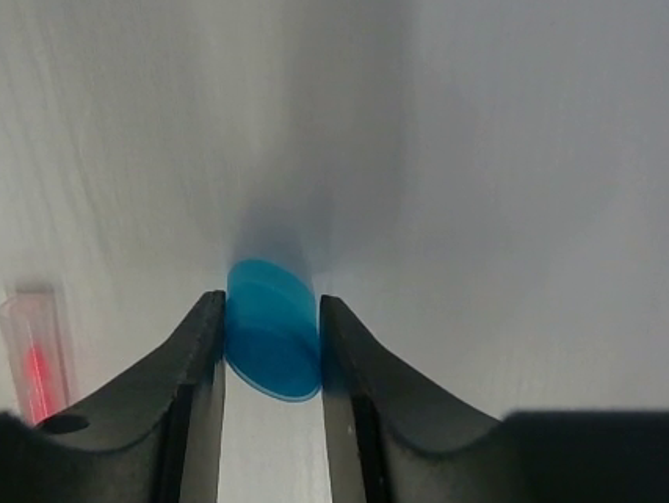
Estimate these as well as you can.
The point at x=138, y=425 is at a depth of 7.2 centimeters.
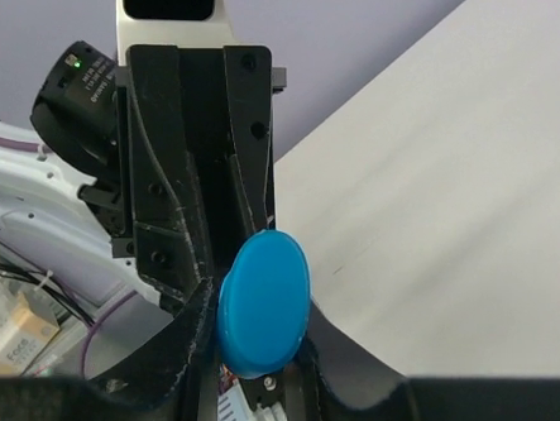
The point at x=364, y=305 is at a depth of 53.3 centimeters.
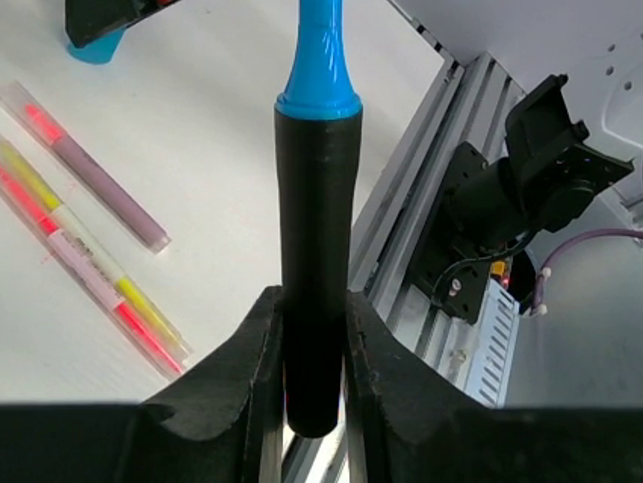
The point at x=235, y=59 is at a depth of 44.3 centimeters.
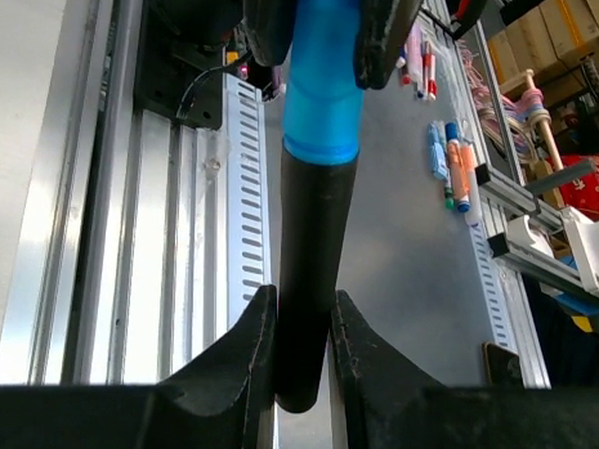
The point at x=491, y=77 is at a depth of 198.8 centimeters.
